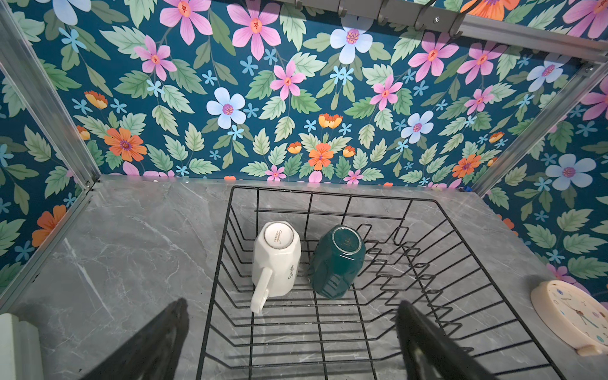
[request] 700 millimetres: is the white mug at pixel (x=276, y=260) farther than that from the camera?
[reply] No
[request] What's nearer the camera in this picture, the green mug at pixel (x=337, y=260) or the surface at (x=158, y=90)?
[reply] The green mug at pixel (x=337, y=260)
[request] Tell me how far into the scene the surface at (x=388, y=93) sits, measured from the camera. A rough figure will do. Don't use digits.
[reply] Five hundred nine millimetres
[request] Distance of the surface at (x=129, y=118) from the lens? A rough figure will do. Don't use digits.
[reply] Four hundred seventy-eight millimetres
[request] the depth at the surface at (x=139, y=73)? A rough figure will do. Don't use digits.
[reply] Four hundred twenty-five millimetres
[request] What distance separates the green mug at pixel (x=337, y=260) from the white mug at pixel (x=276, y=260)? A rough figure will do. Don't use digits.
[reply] Ninety-one millimetres
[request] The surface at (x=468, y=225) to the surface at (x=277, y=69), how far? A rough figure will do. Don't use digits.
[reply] Six hundred forty-four millimetres
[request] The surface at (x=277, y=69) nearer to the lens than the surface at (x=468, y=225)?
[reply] Yes
